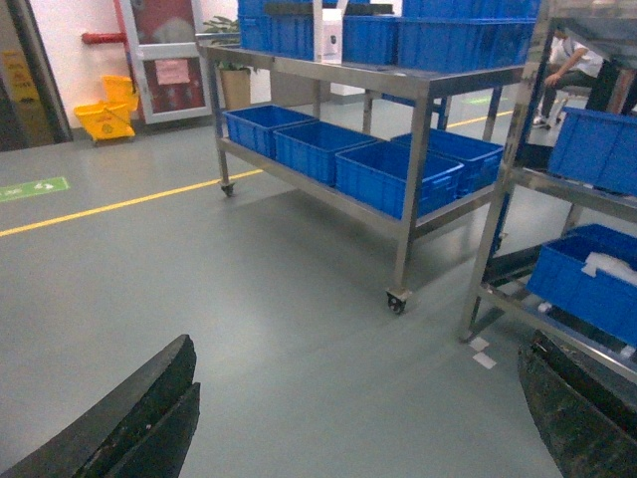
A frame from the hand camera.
how far away is the spot at (554, 404) from the camera in this shot
[A] 0.09 meters [B] 0.05 meters [C] 0.02 meters [D] 0.17 meters

A

how far away is the spot at (429, 49) from the camera in this shot
[A] 2.29 meters [B] 1.44 meters [C] 3.62 meters

B

how far away is the spot at (453, 362) from the camera in this shot
[A] 2.28 meters [B] 1.40 meters

B

how far away is the spot at (159, 376) from the camera in this shot
[A] 0.08 meters [B] 0.05 meters

A

how far away is the spot at (543, 79) from the camera in this shot
[A] 1.01 meters [B] 0.54 meters [C] 0.29 meters [D] 1.88 meters

A

how far away is the spot at (484, 16) from the camera in this shot
[A] 0.71 meters [B] 1.35 meters

B

